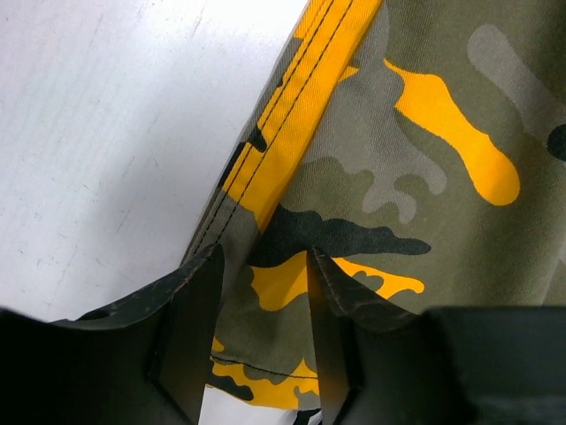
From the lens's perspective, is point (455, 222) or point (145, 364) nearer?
point (145, 364)

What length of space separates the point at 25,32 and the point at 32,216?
0.067 meters

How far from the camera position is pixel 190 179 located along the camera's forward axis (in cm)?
14.0

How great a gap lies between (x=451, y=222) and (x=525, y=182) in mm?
34

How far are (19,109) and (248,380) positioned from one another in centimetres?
14.7

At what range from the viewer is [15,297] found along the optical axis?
15.1cm

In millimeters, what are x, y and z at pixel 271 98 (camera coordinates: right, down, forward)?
(-2, -44, 130)

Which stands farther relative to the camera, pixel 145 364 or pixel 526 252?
pixel 526 252

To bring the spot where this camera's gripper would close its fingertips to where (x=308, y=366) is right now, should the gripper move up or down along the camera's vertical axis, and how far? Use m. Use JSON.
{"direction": "down", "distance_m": 0.059}

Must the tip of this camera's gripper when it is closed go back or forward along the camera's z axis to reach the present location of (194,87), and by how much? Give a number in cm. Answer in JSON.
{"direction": "back", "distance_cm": 2.4}

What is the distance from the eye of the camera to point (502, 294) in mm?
170

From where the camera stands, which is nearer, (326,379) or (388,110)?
(326,379)

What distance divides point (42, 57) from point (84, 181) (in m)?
0.044

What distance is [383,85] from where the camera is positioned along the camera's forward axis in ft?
0.434

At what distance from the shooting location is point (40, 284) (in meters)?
0.150

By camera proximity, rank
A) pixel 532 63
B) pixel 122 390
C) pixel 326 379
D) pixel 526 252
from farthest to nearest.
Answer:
pixel 526 252 → pixel 532 63 → pixel 326 379 → pixel 122 390

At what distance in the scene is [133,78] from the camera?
121 millimetres

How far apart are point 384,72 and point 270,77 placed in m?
0.043

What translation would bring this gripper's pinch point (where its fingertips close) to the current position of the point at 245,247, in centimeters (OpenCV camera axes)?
(-0.8, -0.3, 0.1)

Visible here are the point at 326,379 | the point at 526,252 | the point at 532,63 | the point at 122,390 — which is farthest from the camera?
the point at 526,252

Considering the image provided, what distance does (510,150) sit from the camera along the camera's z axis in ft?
0.488

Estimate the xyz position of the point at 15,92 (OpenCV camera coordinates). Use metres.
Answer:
(-0.089, -0.042, 0.117)

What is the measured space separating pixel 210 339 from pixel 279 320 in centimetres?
4.2

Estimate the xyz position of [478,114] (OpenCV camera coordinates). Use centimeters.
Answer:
(8.4, -4.2, 14.3)

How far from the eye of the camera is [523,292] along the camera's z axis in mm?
165

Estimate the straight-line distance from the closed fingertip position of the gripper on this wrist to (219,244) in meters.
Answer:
0.019

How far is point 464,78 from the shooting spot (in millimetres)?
136
